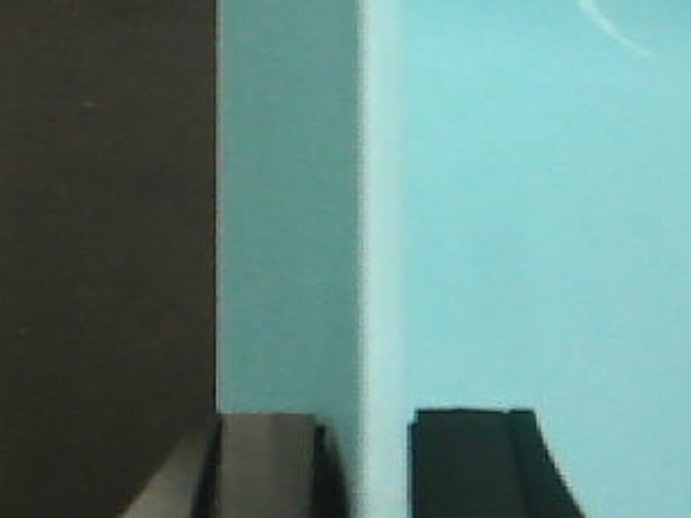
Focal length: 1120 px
distance from camera to pixel (564, 453):
0.219 m
distance pixel (117, 332) to pixel (492, 246):
0.393 m
pixel (380, 171) distance from viewpoint:
0.113 m
